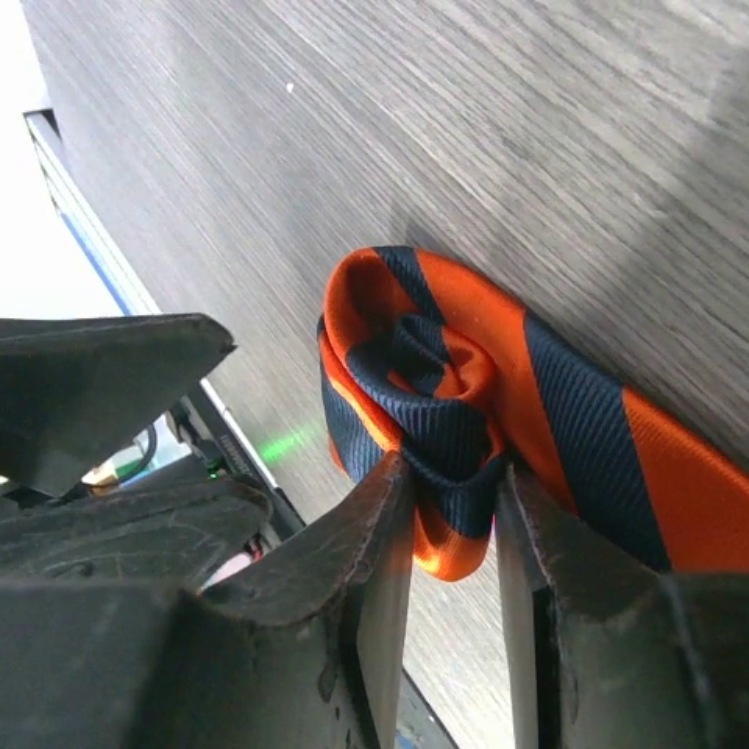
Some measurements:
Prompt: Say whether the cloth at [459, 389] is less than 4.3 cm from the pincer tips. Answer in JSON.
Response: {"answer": true}

